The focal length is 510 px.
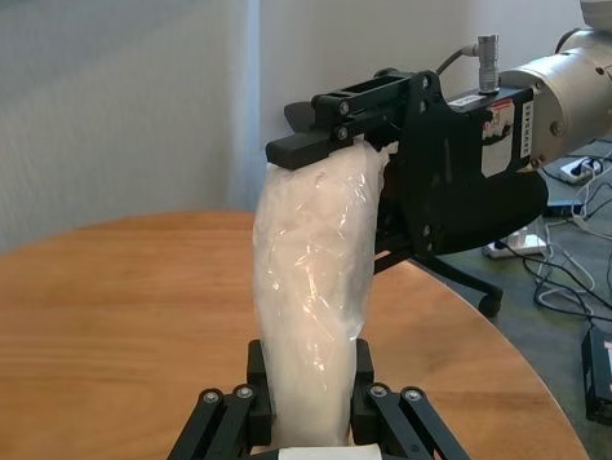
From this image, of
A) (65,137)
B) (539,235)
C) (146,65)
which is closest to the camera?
(65,137)

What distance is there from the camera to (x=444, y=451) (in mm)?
123

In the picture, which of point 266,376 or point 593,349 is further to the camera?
point 593,349

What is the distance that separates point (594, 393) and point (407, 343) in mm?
1014

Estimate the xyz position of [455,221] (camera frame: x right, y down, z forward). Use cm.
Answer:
(7.5, -0.4, 25.9)

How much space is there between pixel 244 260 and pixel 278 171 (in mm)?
316

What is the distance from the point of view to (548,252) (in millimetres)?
1711

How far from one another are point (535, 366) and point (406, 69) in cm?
82.5

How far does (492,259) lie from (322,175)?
1.612 m

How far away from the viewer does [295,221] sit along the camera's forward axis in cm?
17.7

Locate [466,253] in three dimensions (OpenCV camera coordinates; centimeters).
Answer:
(52.7, 7.8, 169.9)

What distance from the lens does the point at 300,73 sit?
1.241 metres

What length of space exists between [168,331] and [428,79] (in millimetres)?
310

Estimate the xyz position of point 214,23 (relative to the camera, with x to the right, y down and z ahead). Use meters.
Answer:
(-0.182, -0.412, 0.991)

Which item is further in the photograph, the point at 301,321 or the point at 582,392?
the point at 582,392

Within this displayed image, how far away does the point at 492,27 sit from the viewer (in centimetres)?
120.6

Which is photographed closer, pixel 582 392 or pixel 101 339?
pixel 101 339

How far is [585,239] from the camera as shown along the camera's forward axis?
5.835 feet

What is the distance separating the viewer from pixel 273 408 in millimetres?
147

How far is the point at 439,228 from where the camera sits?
0.253 meters

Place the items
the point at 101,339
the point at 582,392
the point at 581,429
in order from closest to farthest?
the point at 101,339 < the point at 581,429 < the point at 582,392

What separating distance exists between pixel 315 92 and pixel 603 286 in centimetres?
107.4

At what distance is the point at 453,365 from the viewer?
1.324 feet
